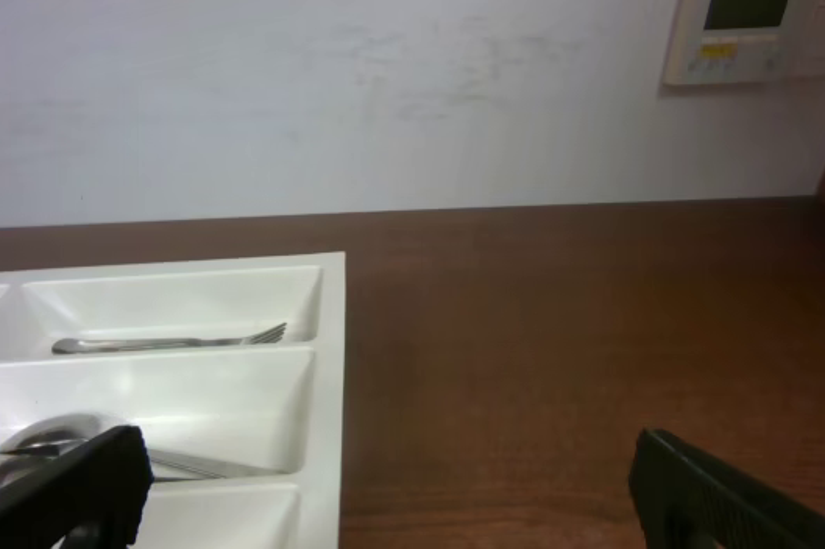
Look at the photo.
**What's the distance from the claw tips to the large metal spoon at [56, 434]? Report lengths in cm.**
30.4 centimetres from the fingertips.

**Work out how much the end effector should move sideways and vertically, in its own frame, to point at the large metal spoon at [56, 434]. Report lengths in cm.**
It's 20.4 centimetres left and 15.3 centimetres down.

